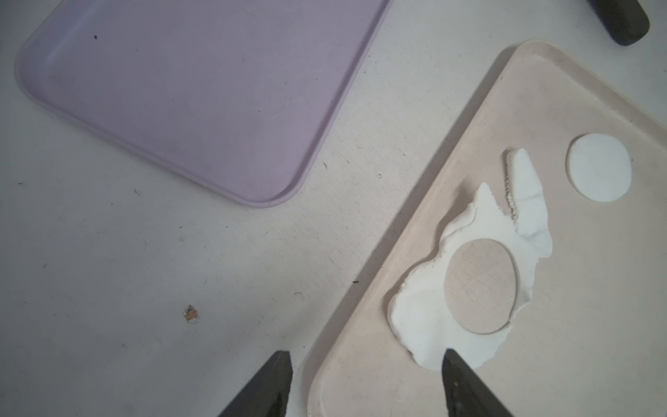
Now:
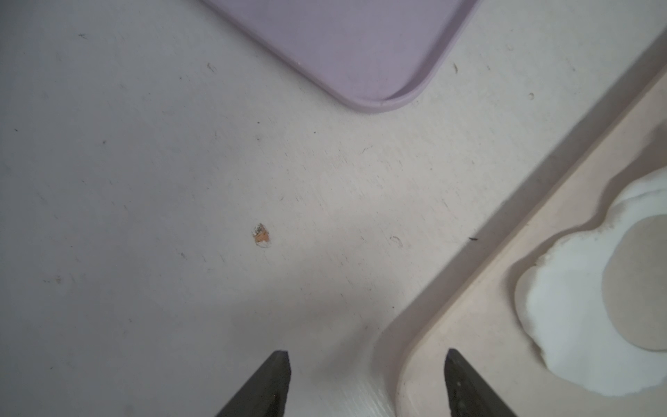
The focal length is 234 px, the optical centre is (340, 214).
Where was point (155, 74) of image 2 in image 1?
[89, 202]
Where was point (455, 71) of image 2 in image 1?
[326, 167]
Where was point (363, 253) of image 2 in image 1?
[276, 310]
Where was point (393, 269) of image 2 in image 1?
[300, 317]
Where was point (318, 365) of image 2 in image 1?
hidden
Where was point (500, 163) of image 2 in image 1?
[365, 224]
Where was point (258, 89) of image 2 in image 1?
[179, 201]
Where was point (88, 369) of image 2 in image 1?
out of view
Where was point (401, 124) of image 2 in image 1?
[291, 210]
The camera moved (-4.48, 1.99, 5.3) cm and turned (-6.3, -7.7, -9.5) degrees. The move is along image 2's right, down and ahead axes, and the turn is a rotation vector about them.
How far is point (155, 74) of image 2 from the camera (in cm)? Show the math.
Match in image 1: (89, 202)
Lens distortion: small, but non-square pixels can throw off triangulation
Estimated depth ≈ 13.3 cm
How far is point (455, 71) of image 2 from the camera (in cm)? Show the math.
Match in image 1: (326, 167)
Lens distortion: small, but non-square pixels can throw off triangulation
Estimated depth ≈ 13.3 cm
